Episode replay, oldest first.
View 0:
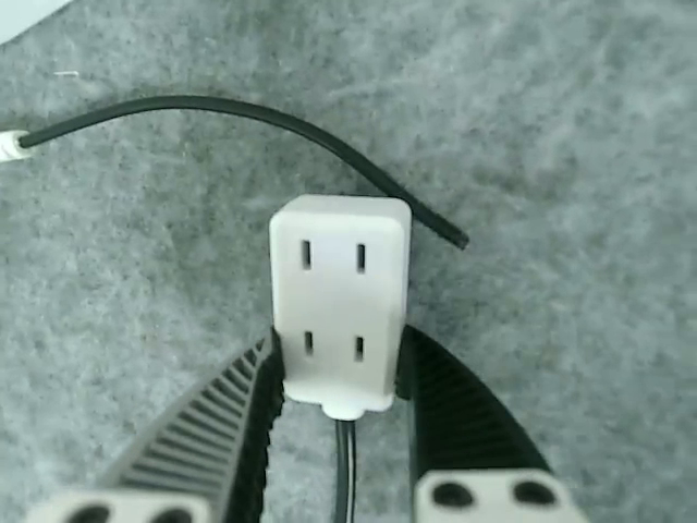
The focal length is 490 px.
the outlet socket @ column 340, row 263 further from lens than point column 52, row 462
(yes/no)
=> no
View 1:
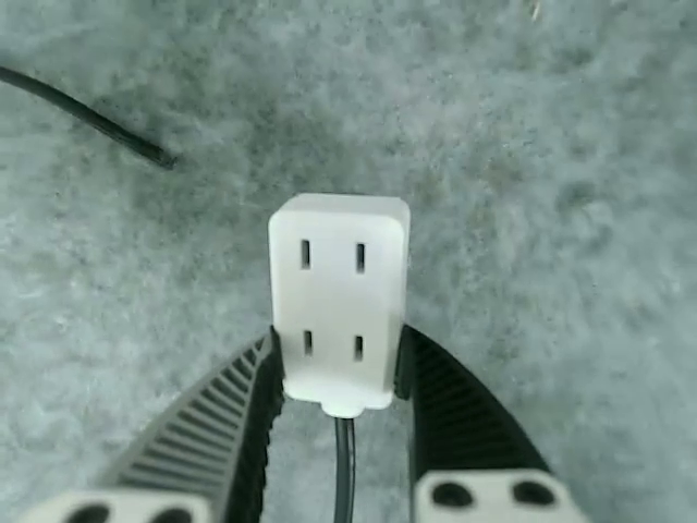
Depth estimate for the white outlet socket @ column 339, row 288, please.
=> 110mm
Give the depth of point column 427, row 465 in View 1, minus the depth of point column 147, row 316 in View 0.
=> -59mm
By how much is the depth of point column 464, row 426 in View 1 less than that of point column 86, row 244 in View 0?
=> 48mm
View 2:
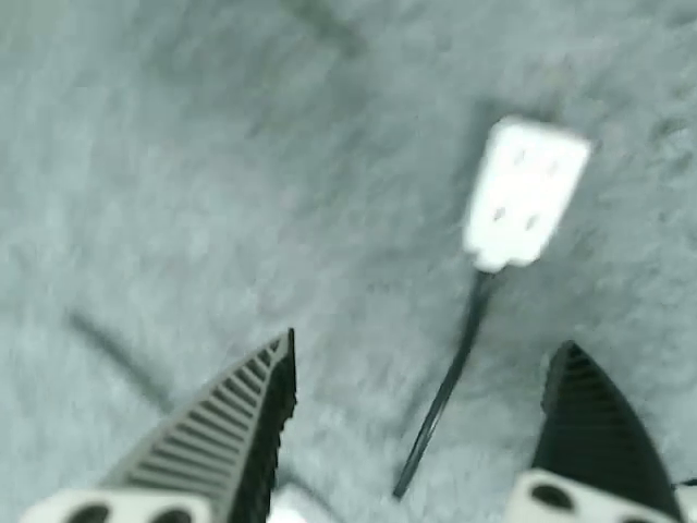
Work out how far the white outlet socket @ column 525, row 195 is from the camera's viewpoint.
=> 173mm
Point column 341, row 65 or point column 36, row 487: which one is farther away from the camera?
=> point column 36, row 487
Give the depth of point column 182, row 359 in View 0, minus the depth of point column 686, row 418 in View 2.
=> -72mm
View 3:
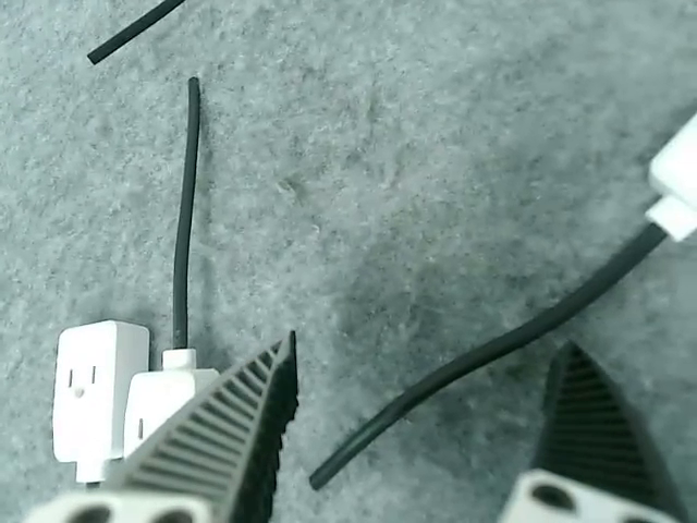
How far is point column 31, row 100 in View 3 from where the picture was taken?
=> 222mm
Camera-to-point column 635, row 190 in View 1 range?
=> 129mm
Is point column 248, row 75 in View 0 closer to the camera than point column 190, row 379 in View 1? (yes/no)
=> yes
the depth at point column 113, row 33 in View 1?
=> 122mm
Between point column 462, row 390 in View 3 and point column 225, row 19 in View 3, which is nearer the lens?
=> point column 462, row 390 in View 3
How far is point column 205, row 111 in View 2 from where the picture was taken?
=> 184mm
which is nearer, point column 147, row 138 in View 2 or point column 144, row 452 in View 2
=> point column 144, row 452 in View 2
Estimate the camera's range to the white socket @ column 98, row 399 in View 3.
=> 153mm
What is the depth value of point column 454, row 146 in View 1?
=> 126mm
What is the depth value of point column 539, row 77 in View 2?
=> 173mm
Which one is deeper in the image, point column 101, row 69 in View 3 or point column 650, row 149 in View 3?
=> point column 101, row 69 in View 3
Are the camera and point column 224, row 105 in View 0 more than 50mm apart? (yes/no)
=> yes
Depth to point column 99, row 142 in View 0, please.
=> 129mm
